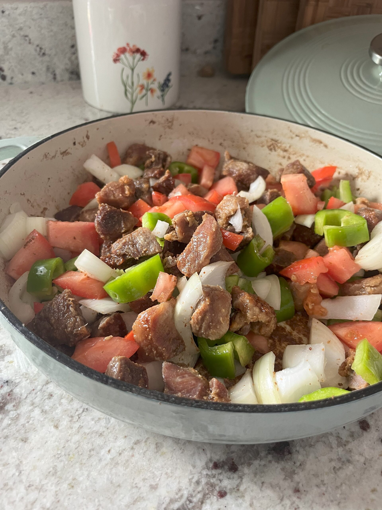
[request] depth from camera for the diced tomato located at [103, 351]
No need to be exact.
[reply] Approximately 40 cm
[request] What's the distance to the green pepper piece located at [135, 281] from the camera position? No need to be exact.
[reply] Approximately 42 cm
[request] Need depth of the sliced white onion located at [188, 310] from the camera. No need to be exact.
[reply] Approximately 41 cm
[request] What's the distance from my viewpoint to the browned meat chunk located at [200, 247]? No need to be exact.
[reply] Approximately 42 cm
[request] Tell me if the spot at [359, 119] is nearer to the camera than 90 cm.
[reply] Yep
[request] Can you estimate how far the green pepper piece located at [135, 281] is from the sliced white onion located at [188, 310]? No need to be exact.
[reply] Approximately 4 cm
